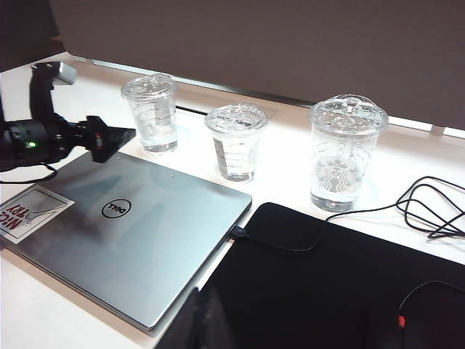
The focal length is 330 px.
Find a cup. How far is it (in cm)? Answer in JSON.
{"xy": [236, 125], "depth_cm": 48.5}
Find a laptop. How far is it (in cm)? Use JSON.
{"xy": [125, 228], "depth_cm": 43.8}
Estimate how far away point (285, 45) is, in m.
0.701
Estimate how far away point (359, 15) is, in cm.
59.7
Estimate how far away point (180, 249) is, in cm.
40.9
